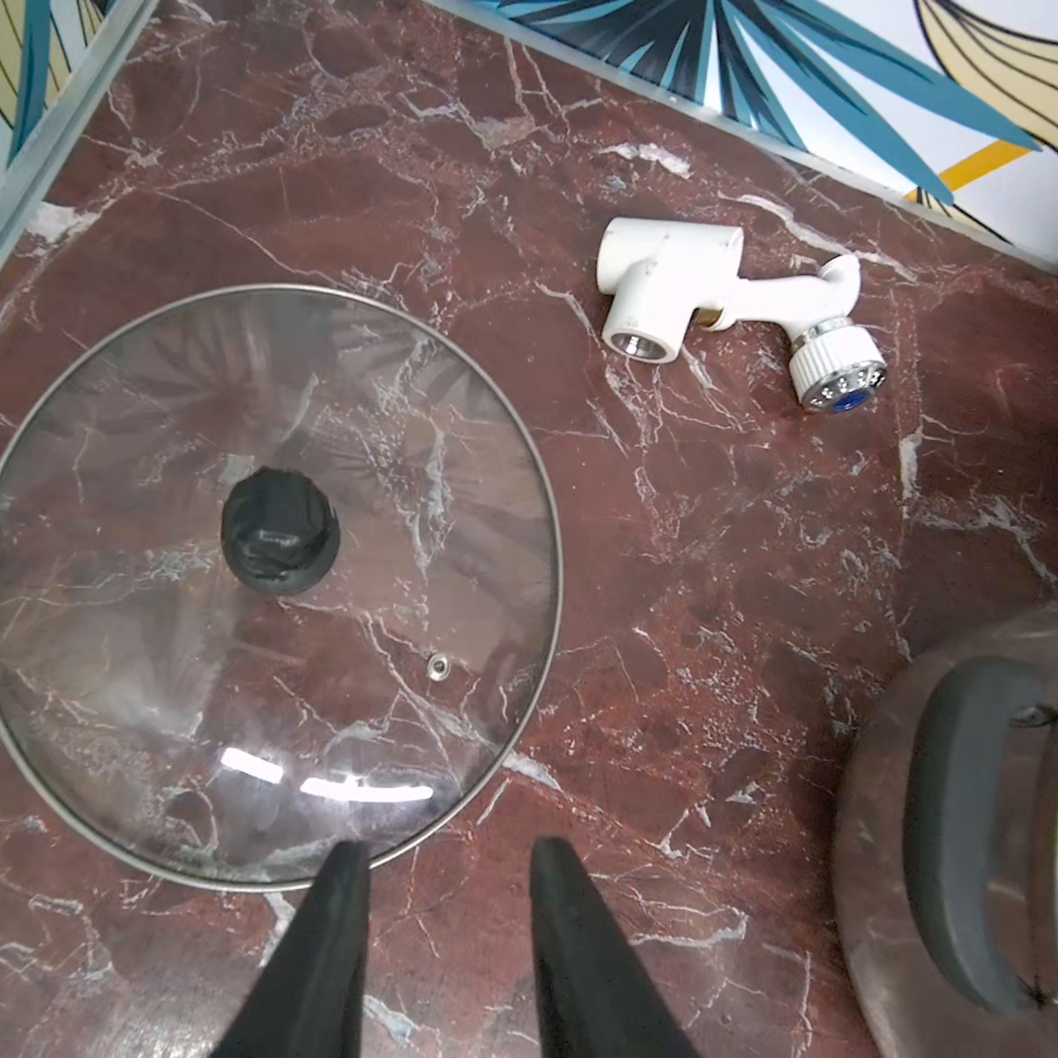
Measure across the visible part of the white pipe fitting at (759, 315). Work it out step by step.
True size ≈ 13.9 cm
Edges: (597, 274), (874, 344)
Size in the image = √((874 - 597)² + (344 - 274)²) = 286 px
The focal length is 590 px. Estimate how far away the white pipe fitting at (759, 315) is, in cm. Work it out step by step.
Distance from the camera = focal length · true size / size in the image = 590 · 13.9 / 286 = 28.7 cm
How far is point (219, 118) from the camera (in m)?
0.31
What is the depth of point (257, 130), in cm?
30.9
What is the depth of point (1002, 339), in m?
0.35
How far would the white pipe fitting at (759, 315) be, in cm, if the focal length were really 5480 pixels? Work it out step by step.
Distance from the camera = focal length · true size / size in the image = 5480 · 13.9 / 286 = 266.3 cm
